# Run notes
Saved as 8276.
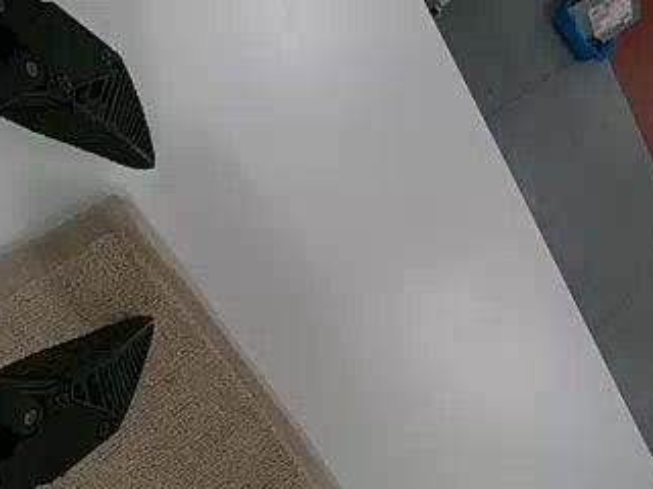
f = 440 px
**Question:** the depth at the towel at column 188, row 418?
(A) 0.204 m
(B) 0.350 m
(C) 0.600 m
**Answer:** (A)

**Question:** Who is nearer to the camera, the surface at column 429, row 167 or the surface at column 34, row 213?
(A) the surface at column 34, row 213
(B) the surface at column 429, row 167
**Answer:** (A)

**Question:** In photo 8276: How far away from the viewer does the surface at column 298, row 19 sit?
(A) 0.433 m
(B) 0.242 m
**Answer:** (B)

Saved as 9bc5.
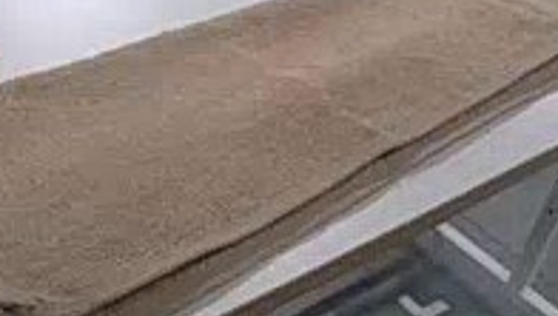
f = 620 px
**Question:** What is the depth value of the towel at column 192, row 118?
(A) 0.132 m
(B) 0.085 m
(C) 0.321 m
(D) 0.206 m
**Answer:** (C)

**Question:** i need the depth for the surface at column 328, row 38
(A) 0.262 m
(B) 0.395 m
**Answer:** (B)

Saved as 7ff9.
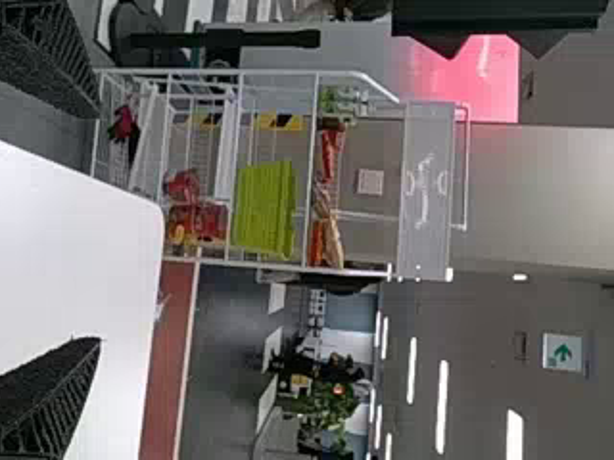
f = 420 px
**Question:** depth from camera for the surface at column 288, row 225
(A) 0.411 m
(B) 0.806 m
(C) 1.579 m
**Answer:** (C)

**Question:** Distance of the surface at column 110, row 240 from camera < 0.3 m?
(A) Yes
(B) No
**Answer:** (B)

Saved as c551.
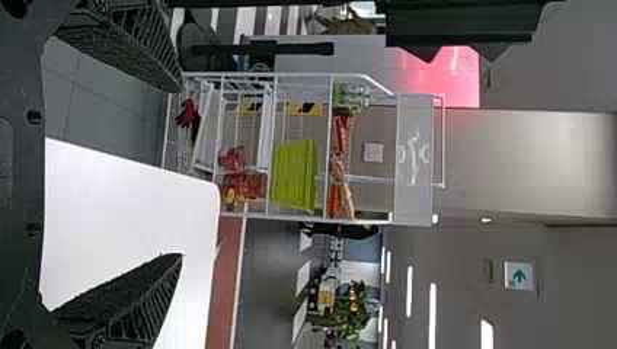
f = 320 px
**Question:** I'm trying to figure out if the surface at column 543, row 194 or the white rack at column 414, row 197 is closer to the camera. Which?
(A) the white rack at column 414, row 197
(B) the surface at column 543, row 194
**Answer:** (A)

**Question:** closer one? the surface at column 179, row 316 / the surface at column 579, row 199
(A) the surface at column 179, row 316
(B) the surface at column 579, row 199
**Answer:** (A)

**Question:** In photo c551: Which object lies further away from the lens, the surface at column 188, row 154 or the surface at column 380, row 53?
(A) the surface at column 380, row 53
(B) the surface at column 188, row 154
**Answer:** (A)

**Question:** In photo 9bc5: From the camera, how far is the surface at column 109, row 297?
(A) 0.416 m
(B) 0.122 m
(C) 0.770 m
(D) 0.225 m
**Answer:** (D)

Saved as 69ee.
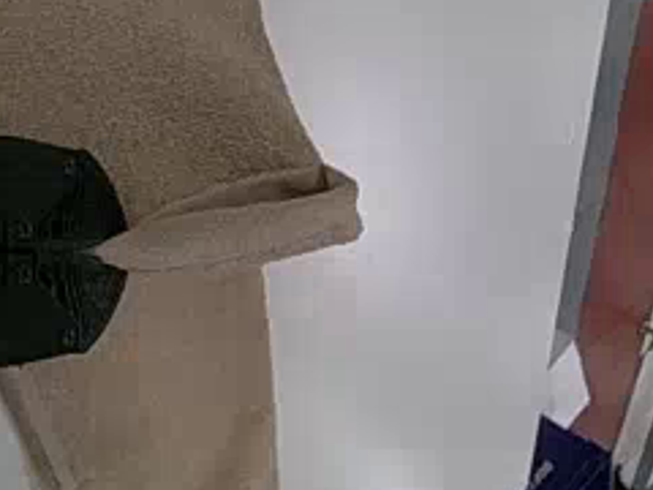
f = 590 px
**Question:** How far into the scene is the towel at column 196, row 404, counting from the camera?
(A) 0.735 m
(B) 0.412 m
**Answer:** (B)

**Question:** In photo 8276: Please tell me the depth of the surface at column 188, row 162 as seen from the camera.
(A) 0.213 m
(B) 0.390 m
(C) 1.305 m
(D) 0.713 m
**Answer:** (A)

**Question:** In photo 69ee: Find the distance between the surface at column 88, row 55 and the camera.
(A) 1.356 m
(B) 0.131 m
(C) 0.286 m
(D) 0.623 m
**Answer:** (C)

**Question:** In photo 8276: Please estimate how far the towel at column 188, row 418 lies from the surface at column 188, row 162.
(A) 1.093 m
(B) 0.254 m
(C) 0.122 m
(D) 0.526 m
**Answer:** (C)

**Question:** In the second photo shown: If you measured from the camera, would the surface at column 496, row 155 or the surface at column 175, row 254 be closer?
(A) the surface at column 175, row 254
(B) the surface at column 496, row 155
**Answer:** (A)

